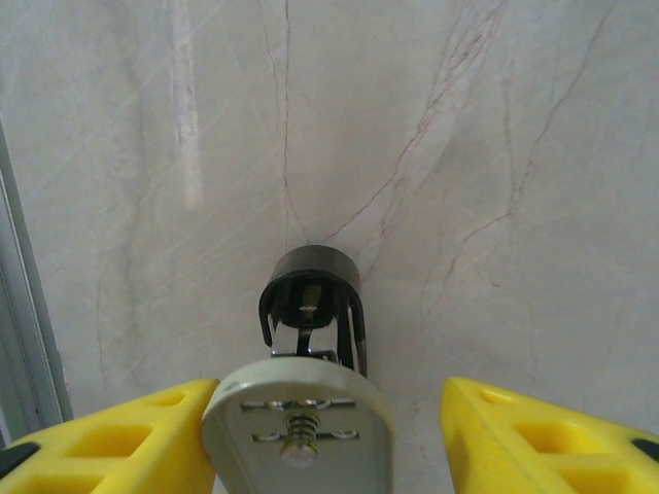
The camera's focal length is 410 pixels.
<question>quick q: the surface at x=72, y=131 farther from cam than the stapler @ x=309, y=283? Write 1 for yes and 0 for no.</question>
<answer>1</answer>
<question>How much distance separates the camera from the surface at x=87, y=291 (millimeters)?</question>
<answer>146 millimeters.</answer>
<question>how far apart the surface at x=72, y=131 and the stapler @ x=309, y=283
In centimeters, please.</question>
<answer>9.2 centimeters.</answer>
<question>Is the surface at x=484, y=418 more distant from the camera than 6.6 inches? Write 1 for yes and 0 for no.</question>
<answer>0</answer>
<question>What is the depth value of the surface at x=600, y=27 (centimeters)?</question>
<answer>10.5 centimeters.</answer>
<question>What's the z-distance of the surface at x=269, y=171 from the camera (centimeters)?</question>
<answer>12.6 centimeters.</answer>
